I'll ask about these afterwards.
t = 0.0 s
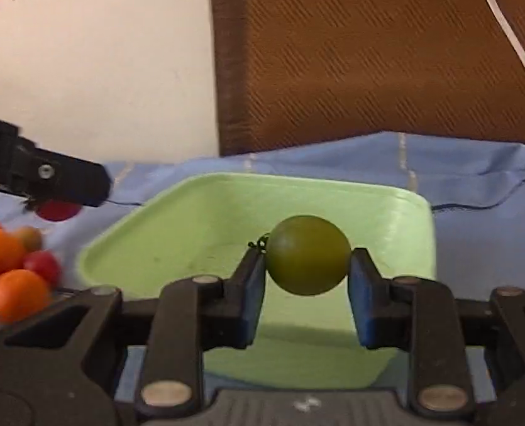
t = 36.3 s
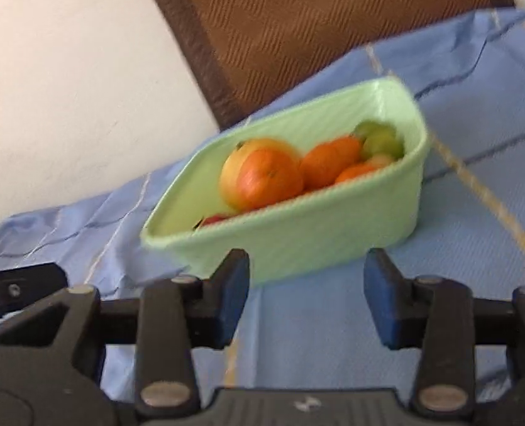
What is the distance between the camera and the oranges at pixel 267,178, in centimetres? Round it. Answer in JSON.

{"answer_cm": 27}

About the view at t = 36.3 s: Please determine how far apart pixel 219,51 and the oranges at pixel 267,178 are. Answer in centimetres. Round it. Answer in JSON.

{"answer_cm": 28}

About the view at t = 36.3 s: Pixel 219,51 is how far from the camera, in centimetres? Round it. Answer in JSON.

{"answer_cm": 50}

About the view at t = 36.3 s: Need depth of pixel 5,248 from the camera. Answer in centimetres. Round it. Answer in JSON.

{"answer_cm": 58}

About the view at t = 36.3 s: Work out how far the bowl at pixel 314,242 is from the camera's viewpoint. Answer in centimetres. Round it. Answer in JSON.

{"answer_cm": 24}

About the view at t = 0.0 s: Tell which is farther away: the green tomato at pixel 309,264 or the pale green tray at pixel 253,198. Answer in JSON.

{"answer": "pale green tray"}

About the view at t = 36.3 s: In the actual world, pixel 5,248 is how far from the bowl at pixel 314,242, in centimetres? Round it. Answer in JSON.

{"answer_cm": 51}

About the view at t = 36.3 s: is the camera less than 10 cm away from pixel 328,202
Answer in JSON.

{"answer": false}

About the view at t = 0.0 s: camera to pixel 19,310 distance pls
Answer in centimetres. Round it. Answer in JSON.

{"answer_cm": 24}

